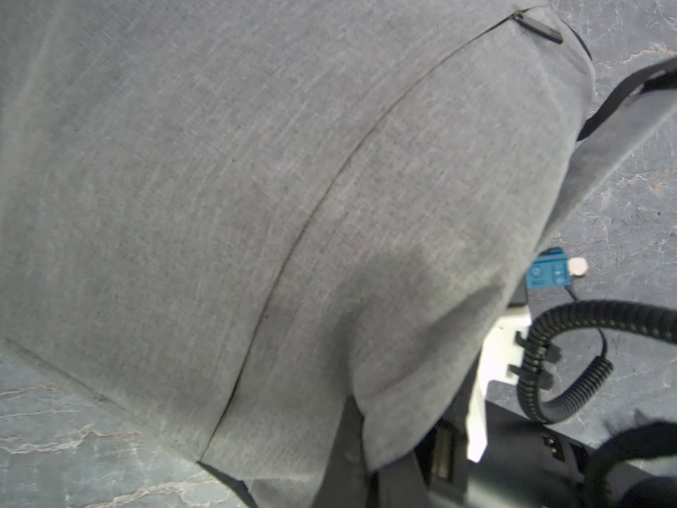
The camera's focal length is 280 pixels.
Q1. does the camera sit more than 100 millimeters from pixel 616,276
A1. Yes.

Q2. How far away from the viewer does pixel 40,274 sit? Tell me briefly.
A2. Somewhere near 132 millimeters.

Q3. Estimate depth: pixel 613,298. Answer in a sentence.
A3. It's roughly 267 millimeters from the lens.

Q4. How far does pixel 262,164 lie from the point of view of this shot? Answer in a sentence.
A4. That's 101 millimeters.

